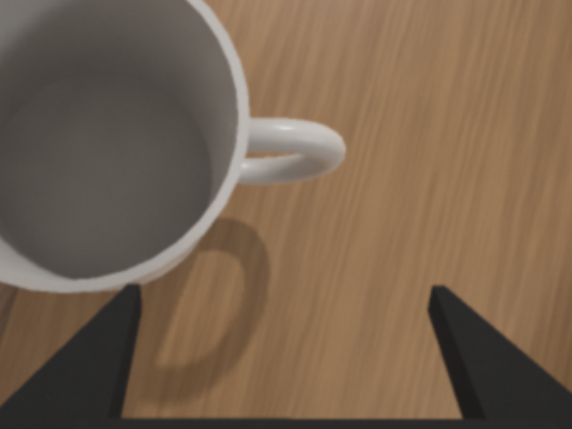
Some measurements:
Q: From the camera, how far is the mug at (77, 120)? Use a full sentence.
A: The camera's distance to the mug at (77, 120) comes out to 26.3cm.
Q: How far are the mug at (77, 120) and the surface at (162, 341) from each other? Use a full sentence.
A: The direct distance between the mug at (77, 120) and the surface at (162, 341) works out to 9.4cm.
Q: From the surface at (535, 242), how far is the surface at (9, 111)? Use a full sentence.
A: Going straight from the surface at (535, 242) to the surface at (9, 111) covers 22.4cm.
